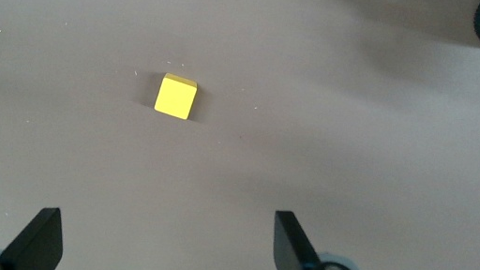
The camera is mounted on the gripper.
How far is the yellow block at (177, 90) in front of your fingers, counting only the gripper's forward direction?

35.5 centimeters

